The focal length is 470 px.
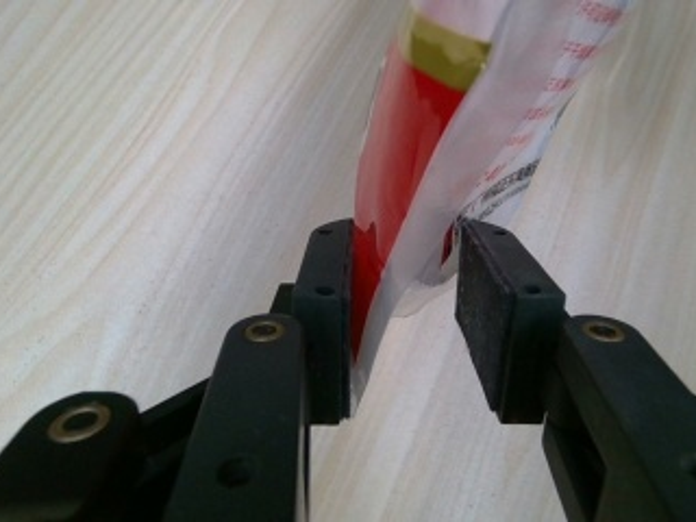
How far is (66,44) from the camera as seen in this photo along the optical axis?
23.4 cm

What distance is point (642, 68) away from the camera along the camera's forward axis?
0.246 metres

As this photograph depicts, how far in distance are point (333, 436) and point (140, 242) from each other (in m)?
0.112

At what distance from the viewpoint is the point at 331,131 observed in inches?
8.83

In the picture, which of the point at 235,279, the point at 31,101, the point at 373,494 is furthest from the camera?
the point at 31,101

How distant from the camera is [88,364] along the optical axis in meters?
0.186

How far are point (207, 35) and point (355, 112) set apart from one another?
0.085m

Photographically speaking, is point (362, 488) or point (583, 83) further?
point (583, 83)

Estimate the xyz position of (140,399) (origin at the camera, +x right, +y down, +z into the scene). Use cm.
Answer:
(-7.8, 5.2, 18.2)

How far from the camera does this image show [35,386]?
0.182 m

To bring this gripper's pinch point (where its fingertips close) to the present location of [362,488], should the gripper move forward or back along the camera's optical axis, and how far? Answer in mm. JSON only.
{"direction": "forward", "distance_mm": 63}

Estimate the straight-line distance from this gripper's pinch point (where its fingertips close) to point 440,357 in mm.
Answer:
91

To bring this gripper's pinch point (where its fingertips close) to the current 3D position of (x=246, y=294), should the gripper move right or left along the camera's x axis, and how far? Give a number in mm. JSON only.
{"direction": "left", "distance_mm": 58}

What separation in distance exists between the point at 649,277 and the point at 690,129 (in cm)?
9.1

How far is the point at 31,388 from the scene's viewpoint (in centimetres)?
18.2

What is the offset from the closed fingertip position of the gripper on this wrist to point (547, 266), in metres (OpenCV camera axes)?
(0.072, 0.000, 0.095)

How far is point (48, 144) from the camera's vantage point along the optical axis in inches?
8.51

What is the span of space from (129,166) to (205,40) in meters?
0.077

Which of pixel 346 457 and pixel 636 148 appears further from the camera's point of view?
pixel 636 148

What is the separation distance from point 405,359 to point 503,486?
0.197 ft

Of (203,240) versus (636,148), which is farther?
(636,148)

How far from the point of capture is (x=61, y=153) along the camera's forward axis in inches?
8.46

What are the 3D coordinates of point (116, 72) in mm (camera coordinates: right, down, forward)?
(-109, -89, 230)

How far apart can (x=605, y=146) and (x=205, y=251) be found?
0.649ft

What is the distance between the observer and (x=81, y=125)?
0.722ft

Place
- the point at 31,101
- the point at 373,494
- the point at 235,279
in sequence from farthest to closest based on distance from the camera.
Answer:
1. the point at 31,101
2. the point at 235,279
3. the point at 373,494

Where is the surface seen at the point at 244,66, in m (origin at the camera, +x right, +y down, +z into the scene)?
(-0.050, -0.096, 0.235)
